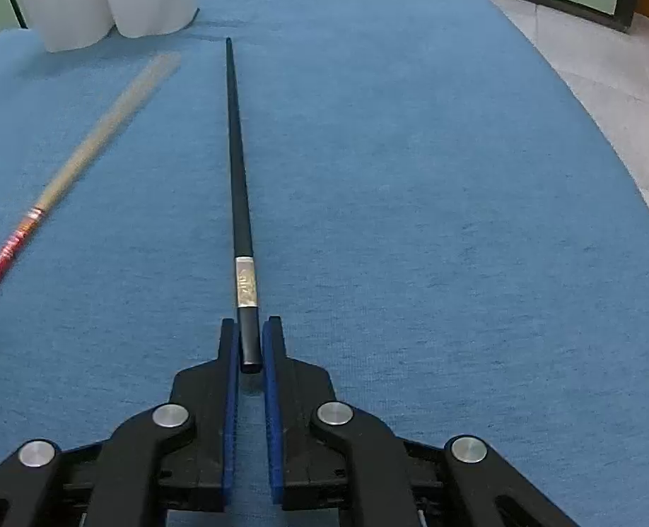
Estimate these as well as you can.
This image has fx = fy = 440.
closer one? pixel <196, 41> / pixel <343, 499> pixel <343, 499>
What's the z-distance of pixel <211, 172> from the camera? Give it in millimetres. 189
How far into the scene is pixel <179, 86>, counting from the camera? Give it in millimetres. 235
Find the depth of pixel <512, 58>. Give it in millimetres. 254
